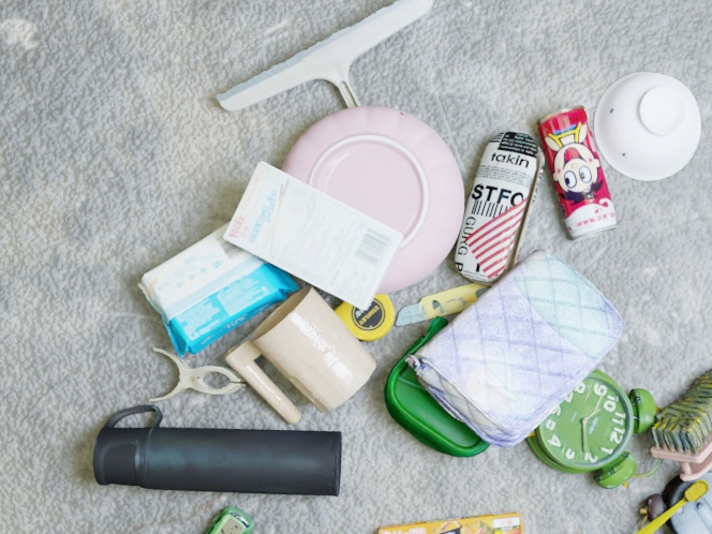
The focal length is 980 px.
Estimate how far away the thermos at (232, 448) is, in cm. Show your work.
Opposite edges: (95, 443), (340, 460)
True size across the view ≈ 25.3 cm
Size in the image = √((340 - 95)² + (460 - 443)²) = 246 px
Depth = focal length × true size / size in the image = 980 × 25.3 / 246 = 100.8 cm
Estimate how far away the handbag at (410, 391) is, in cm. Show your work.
Opposite edges: (432, 320), (476, 454)
True size across the view ≈ 14.8 cm
Size in the image = √((476 - 432)² + (454 - 320)²) = 141 px
Depth = focal length × true size / size in the image = 980 × 14.8 / 141 = 102.9 cm
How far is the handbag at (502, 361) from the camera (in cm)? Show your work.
Opposite edges: (452, 415), (592, 283)
True size across the view ≈ 19.2 cm
Size in the image = √((592 - 452)² + (415 - 283)²) = 192 px
Depth = focal length × true size / size in the image = 980 × 19.2 / 192 = 98.0 cm
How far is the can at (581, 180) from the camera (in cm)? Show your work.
Opposite edges: (560, 110), (593, 233)
True size across the view ≈ 13.4 cm
Size in the image = √((593 - 560)² + (233 - 110)²) = 127 px
Depth = focal length × true size / size in the image = 980 × 13.4 / 127 = 103.4 cm
